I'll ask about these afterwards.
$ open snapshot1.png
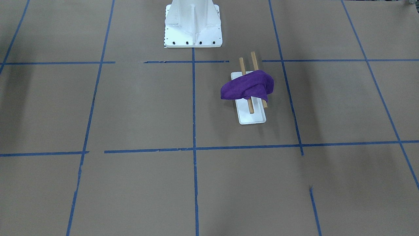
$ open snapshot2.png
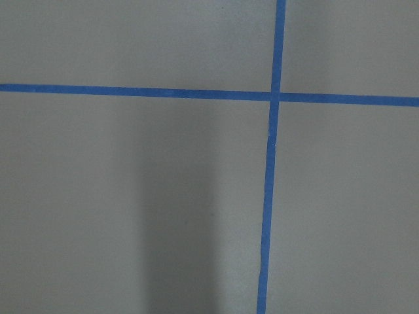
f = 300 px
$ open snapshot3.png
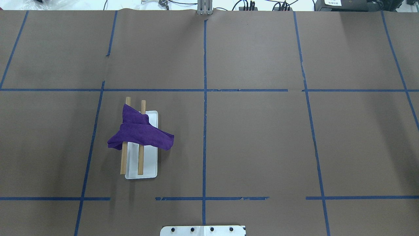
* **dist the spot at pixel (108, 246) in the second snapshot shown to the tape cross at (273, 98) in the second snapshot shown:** 0.262m.
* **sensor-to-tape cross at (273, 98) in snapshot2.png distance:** 0.338m.
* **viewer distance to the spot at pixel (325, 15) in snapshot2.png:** 0.329m.
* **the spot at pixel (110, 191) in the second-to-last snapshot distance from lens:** 0.362m.
